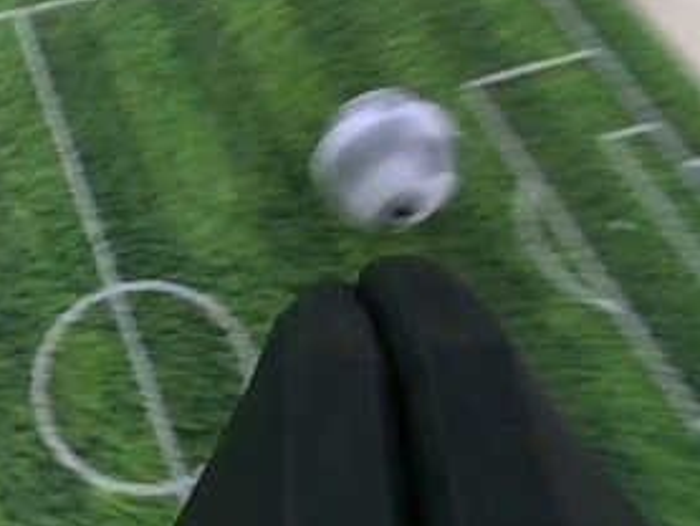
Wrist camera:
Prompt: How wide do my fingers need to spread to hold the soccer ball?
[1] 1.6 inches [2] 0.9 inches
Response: [2]

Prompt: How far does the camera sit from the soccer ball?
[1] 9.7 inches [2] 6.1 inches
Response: [2]

